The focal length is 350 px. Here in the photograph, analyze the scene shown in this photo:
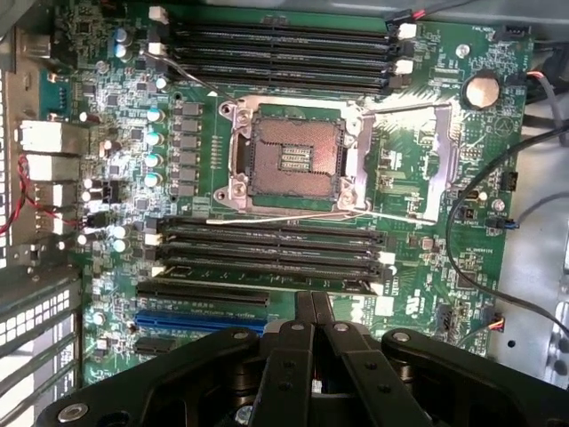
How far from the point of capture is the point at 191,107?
0.220 meters

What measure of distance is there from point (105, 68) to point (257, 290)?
17.6 cm

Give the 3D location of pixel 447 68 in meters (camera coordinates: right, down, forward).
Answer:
(0.103, -0.093, 0.217)

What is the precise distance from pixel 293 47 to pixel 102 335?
236 mm

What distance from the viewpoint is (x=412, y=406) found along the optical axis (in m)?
0.071

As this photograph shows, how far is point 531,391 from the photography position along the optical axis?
0.078 metres

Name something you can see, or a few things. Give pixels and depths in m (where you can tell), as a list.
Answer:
- bare processor socket (293,158): 0.226 m
- motherboard (427,177)

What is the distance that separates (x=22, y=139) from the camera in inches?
7.93

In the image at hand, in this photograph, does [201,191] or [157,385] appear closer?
[157,385]

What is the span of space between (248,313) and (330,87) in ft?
0.521

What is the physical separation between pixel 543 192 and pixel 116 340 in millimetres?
310

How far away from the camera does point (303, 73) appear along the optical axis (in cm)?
22.0

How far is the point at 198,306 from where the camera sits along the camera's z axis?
24.3 centimetres

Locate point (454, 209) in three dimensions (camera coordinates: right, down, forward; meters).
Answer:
(0.103, -0.005, 0.209)

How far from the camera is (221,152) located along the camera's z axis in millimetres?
229

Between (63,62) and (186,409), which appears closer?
(186,409)

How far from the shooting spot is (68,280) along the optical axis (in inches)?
9.09

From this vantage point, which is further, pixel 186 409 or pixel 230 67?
pixel 230 67
